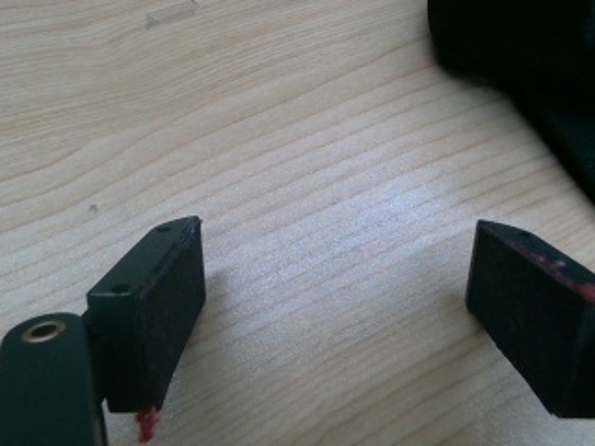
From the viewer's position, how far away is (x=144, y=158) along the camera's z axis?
0.426 ft

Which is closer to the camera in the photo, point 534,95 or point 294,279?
point 294,279

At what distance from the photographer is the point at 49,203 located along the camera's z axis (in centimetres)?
12.2

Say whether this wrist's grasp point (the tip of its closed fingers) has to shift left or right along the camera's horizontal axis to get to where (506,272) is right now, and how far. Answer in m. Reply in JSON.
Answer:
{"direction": "right", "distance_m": 0.032}

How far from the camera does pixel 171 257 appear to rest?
0.246 ft

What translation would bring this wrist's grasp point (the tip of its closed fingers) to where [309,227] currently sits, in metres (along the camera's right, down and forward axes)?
(-0.006, -0.006, 0.006)

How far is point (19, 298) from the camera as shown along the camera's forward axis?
108 millimetres

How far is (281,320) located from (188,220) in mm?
37

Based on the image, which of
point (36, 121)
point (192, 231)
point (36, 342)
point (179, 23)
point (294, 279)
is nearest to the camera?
point (36, 342)

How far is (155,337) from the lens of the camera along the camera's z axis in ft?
0.22

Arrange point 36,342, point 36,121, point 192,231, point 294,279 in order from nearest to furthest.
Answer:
1. point 36,342
2. point 192,231
3. point 294,279
4. point 36,121

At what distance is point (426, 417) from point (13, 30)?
199 mm

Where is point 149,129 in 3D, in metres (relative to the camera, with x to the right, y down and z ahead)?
(-0.050, -0.032, 0.136)

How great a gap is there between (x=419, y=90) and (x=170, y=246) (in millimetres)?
110

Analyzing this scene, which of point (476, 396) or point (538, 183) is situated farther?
point (538, 183)

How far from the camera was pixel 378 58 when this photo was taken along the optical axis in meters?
0.15

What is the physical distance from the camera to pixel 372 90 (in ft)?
0.48

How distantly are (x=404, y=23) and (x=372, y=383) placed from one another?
5.47 inches

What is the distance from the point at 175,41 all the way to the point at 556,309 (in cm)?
15.3

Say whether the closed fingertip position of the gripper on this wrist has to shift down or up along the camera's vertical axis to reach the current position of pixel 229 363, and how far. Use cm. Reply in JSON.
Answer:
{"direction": "down", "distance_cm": 2.8}

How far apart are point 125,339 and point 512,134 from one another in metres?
0.13

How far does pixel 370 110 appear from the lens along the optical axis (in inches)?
5.52

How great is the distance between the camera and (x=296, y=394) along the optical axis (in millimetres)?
97

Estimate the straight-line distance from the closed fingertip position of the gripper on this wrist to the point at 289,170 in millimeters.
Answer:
31

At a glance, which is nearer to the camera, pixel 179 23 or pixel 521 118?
pixel 521 118

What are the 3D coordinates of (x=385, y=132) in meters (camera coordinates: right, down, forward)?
(0.030, -0.030, 0.136)

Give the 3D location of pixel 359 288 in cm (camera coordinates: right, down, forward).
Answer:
(1.7, 1.8, 11.0)
